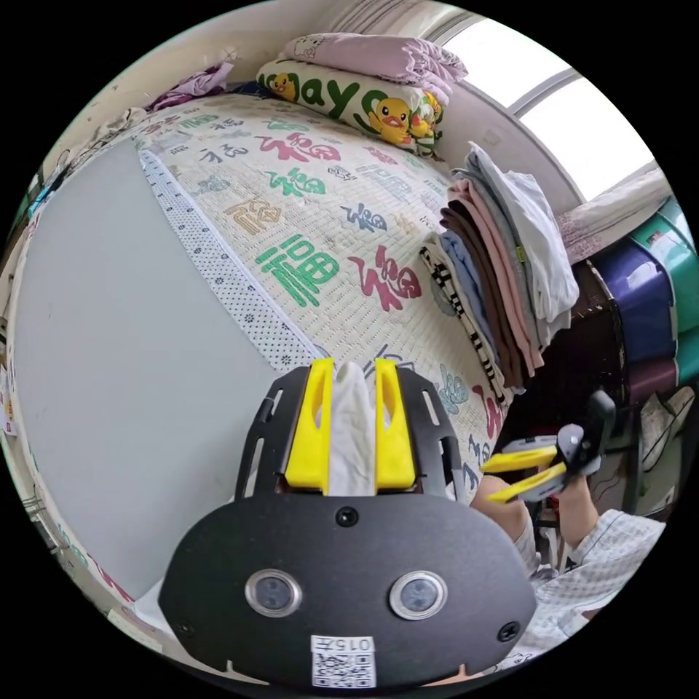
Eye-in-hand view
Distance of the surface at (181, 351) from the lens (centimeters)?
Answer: 15.8 centimeters
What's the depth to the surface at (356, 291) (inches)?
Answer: 10.5 inches
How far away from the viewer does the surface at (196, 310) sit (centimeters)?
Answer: 17.4 centimeters
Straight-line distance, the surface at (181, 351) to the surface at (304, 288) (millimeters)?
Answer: 156 millimeters
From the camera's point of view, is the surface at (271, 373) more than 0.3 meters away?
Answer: No
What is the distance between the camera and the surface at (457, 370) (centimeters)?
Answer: 30.8 centimeters
